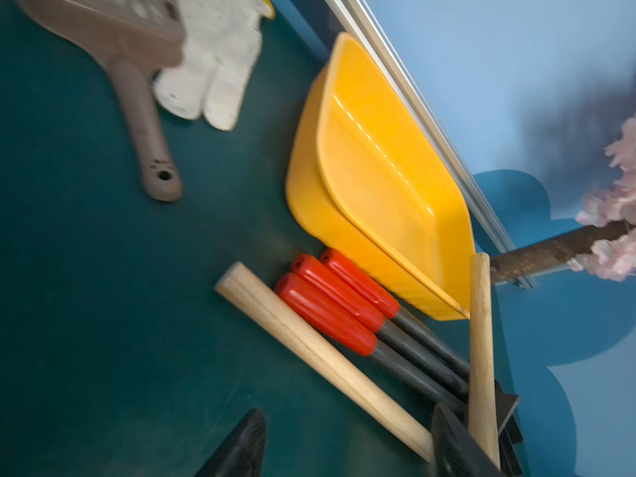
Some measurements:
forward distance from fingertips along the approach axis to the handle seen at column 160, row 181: 0.108 metres
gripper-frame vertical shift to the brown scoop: 0.131 metres up
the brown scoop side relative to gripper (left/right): left
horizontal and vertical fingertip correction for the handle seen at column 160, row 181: 0.117 metres to the left, then 0.054 metres up
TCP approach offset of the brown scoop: 0.149 metres
